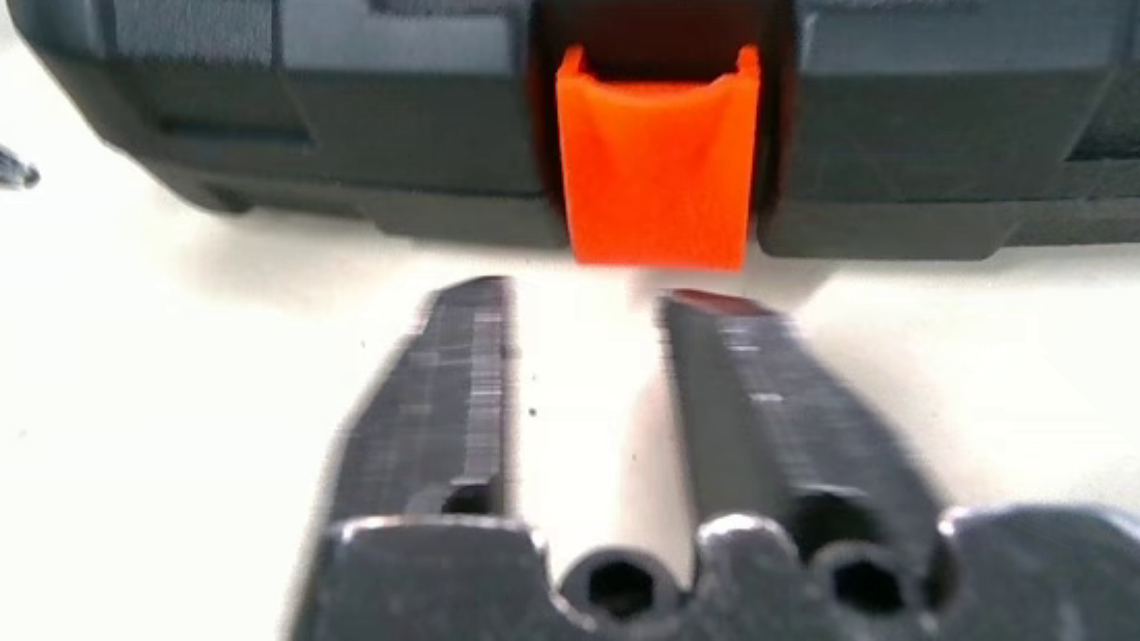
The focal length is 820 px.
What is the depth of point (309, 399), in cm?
15.4
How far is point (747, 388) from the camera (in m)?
0.074
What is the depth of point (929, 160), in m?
0.115
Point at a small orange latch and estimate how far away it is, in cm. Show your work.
Pixel: (658, 152)
Edges: (562, 157), (753, 157)
Apparent size = 753 − 562 = 191 px
Physical size ≈ 2.8 cm
Distance = focal length × physical size ÷ apparent size = 820 × 2.8 ÷ 191 = 12.0 cm
